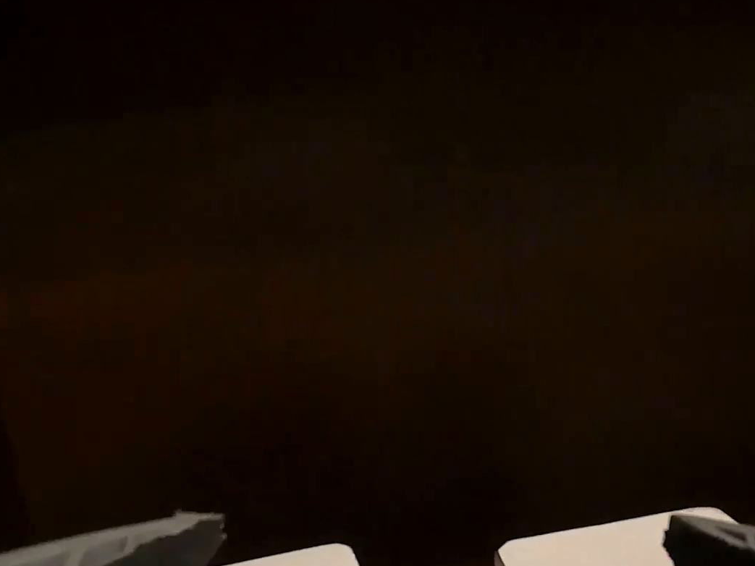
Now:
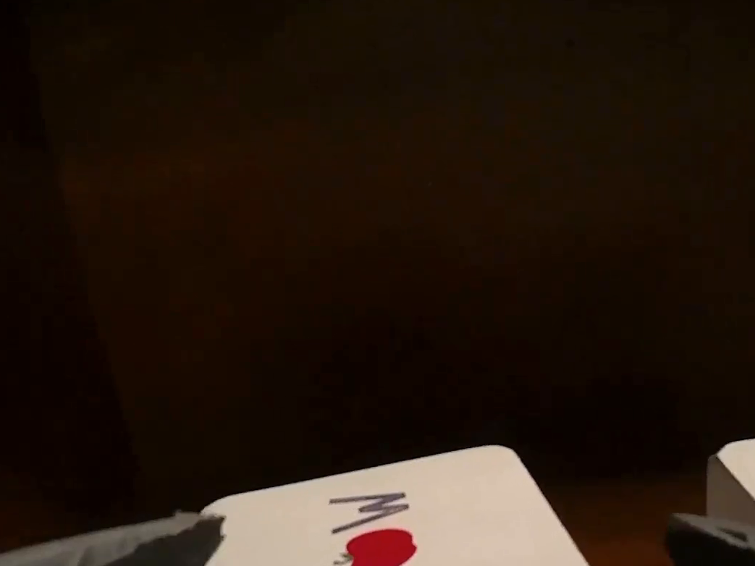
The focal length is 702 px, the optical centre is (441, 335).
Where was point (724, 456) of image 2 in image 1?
[502, 551]
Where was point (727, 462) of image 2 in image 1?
[503, 556]
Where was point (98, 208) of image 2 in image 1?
[12, 325]
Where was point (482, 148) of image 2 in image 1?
[351, 286]
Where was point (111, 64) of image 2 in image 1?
[31, 201]
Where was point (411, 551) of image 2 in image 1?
out of view
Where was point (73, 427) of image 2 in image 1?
out of view
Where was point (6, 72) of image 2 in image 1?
out of view
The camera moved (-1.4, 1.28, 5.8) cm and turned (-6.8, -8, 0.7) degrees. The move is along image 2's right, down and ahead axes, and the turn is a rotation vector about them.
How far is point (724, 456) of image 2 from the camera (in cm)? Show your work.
Same point in image 1: (502, 551)
Lens distortion: small
Without the rotation = (502, 551) rotated by (6.8, 8, -0.7) degrees = (602, 465)
Shift in x = 602 - 724 = -122 px
Pixels from centre = 602 - 441 = 161 px
Depth = (focal length * move right - pixels from centre * move ahead) / shift = (702 * (-1.4) - 161 * 5.8) / (-122) = (-982.8 - 933.8) / (-122) = -1916.6 / (-122) = 15.7 cm
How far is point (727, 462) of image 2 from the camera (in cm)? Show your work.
Same point in image 1: (503, 556)
Lens distortion: small
Without the rotation = (503, 556) rotated by (6.8, 8, -0.7) degrees = (603, 470)
Shift in x = 603 - 727 = -124 px
Pixels from centre = 603 - 441 = 162 px
Depth = (focal length * move right - pixels from centre * move ahead) / shift = (702 * (-1.4) - 162 * 5.8) / (-124) = (-982.8 - 939.6) / (-124) = -1922.4 / (-124) = 15.5 cm
